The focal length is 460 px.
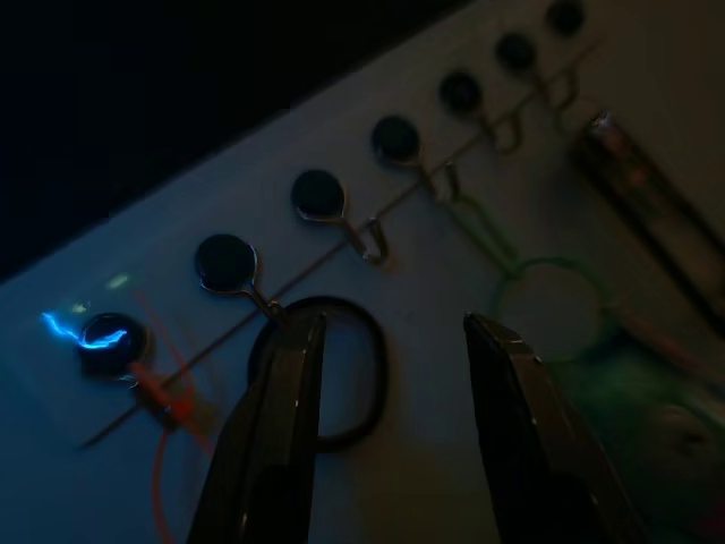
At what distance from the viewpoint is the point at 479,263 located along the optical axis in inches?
7.18

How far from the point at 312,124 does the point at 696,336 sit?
19.1 cm

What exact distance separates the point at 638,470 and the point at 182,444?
13.9 centimetres

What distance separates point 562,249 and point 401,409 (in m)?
0.099

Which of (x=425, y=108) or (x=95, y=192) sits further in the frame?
(x=425, y=108)

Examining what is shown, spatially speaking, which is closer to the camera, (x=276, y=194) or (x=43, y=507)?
(x=43, y=507)

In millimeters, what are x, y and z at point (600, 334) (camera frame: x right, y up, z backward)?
(86, -23, -168)

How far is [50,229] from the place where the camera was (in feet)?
0.491

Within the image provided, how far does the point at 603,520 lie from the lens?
0.059 metres

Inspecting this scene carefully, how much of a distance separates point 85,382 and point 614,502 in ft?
0.454

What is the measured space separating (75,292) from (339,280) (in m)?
0.085

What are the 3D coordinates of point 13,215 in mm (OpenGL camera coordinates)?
(-114, 18, -148)

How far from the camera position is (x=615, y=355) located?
0.160m

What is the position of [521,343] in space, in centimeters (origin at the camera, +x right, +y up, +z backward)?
(3.0, -1.4, -8.9)

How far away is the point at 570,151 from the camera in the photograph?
0.659 ft

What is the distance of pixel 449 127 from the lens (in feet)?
0.666

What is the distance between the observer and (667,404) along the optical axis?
0.486ft

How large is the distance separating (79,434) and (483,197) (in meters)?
0.165

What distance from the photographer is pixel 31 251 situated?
0.146 meters

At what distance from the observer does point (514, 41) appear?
226 millimetres

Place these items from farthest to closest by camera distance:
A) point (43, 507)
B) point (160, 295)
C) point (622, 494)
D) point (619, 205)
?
1. point (619, 205)
2. point (160, 295)
3. point (43, 507)
4. point (622, 494)

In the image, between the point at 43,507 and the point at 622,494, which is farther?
the point at 43,507

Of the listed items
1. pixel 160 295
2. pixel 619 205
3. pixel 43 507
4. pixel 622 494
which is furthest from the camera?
pixel 619 205
